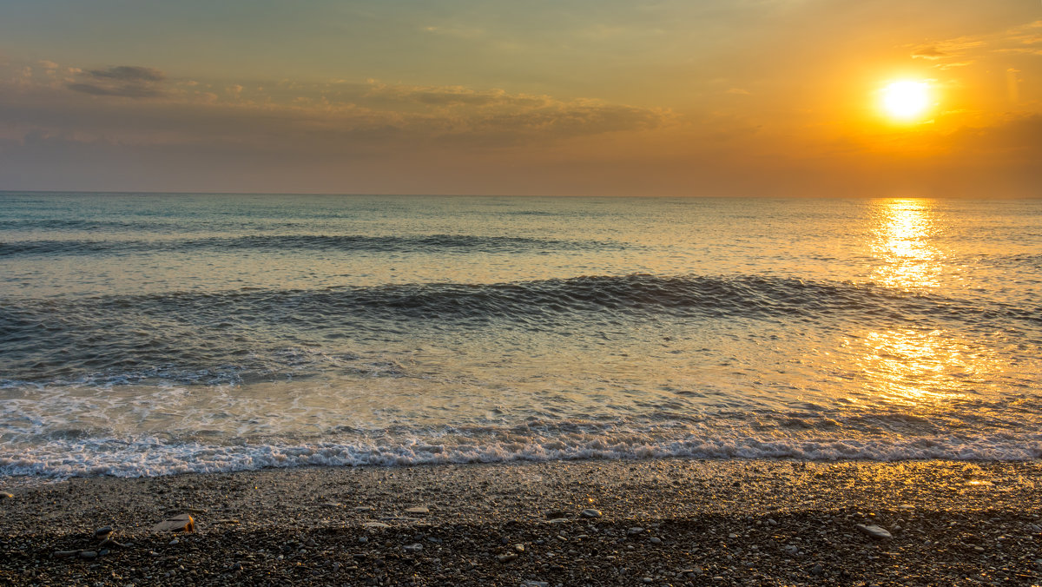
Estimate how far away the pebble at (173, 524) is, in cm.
483.6
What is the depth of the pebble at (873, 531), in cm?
481.6
